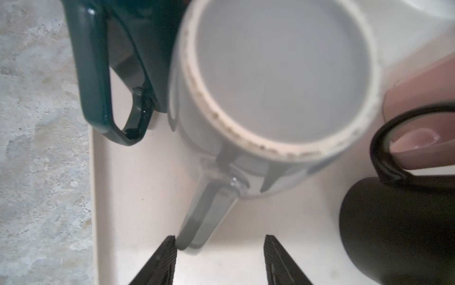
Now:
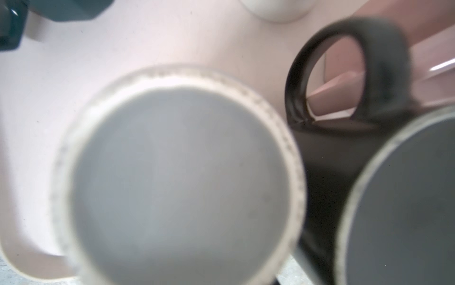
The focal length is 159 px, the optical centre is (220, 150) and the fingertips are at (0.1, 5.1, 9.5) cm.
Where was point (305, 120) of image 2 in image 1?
[403, 177]
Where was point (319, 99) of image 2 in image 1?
[411, 156]
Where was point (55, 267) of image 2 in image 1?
out of view
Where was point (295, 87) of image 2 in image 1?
[379, 149]
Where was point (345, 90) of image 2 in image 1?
[450, 149]
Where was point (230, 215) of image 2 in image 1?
out of view
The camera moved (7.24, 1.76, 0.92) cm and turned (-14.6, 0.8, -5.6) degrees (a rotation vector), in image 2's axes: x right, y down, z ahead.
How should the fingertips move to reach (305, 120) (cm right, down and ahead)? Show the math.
Same point in image 1: (403, 177)
Lens distortion: small
Without the rotation = (403, 177) rotated by (14.6, -0.8, 5.6) degrees = (392, 153)
Disparity in x = 392 - 305 = 87 px
Pixels from centre = 392 - 220 = 172 px
Depth = (focal length × move right - pixels from centre × move ahead) / disparity = (159 × 7.24 - 172 × 0.92) / 87 = (1151.16 - 158.24) / 87 = 992.92 / 87 = 11.4 cm
Right of the camera = (x - centre x) × depth / focal length = (305 - 220) × 11.4 / 159 = 6.1 cm
Down from the camera = (y - centre y) × depth / focal length = (120 - 150) × 11.4 / 159 = -2.2 cm
Offset = (right, down, depth) - fingertips = (6.1, -2.2, 11.4) - (0.1, 5.1, 9.5) = (6.0, -7.3, 1.9) cm
Between the fingers? no
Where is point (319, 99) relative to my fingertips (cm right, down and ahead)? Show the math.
Same point in image 1: (411, 156)
Lens distortion: small
Without the rotation = (411, 156) rotated by (14.6, -0.8, 5.6) degrees = (408, 134)
Disparity in x = 408 - 319 = 89 px
Pixels from centre = 408 - 220 = 188 px
Depth = (focal length × move right - pixels from centre × move ahead) / disparity = (159 × 7.24 - 188 × 0.92) / 89 = (1151.16 - 172.96) / 89 = 978.2 / 89 = 11.0 cm
Right of the camera ≈ 6.9 cm
Down from the camera ≈ -3.3 cm
Offset = (right, down, depth) - fingertips = (6.9, -3.3, 11.0) - (0.1, 5.1, 9.5) = (6.8, -8.4, 1.5) cm
Between the fingers? no
